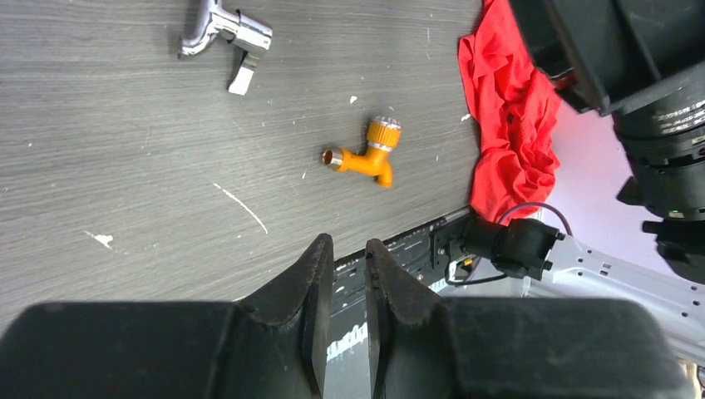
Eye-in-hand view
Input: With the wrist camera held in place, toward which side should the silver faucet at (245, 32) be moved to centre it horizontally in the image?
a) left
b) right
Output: b)
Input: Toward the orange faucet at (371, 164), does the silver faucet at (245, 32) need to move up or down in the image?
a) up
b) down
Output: b)
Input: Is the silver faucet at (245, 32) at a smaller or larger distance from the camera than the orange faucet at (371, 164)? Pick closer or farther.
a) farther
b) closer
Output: b)
